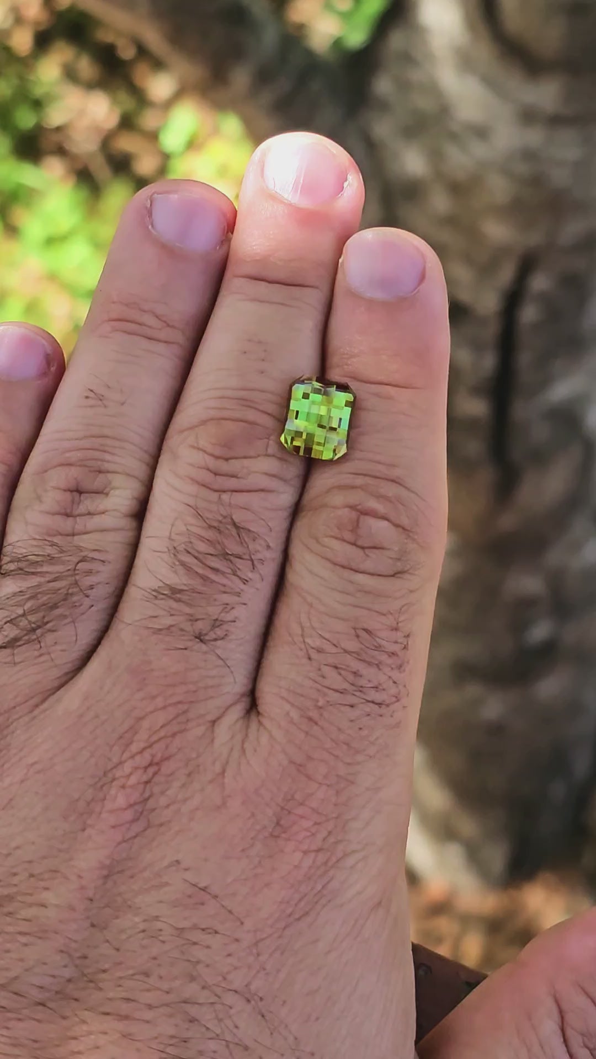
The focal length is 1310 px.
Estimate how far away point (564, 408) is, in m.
0.250
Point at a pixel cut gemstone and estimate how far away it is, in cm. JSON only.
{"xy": [318, 418], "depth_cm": 18.7}
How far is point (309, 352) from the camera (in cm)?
19.3
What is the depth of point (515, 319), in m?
0.235
